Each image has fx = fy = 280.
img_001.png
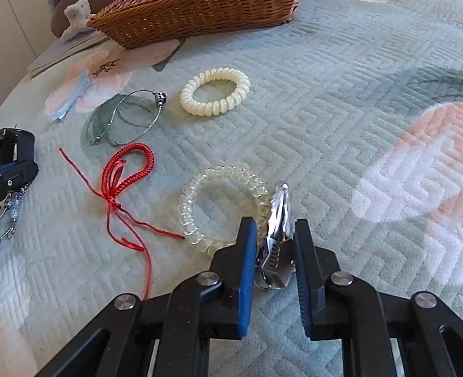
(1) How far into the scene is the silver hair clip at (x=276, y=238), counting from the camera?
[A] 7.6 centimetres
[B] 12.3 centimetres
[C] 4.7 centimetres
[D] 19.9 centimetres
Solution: [B] 12.3 centimetres
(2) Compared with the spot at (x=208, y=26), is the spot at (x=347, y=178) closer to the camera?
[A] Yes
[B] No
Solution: [A] Yes
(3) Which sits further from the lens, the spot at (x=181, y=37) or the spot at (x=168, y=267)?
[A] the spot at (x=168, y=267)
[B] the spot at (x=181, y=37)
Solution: [B] the spot at (x=181, y=37)
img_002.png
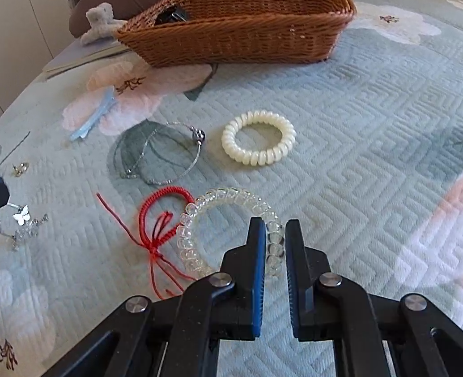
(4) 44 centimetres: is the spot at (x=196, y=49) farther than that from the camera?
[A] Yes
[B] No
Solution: [B] No
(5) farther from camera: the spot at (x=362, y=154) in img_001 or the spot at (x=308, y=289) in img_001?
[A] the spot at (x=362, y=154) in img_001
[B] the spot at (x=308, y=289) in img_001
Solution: [A] the spot at (x=362, y=154) in img_001
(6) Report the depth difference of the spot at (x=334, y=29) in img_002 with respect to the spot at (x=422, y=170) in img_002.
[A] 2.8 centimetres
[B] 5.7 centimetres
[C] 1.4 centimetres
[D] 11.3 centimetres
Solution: [B] 5.7 centimetres
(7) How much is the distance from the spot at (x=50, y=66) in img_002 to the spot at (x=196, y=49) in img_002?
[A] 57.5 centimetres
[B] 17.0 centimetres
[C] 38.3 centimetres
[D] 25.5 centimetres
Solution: [C] 38.3 centimetres
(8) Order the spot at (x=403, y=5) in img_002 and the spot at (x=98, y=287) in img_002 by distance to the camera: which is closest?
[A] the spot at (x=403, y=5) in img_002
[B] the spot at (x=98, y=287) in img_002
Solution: [B] the spot at (x=98, y=287) in img_002
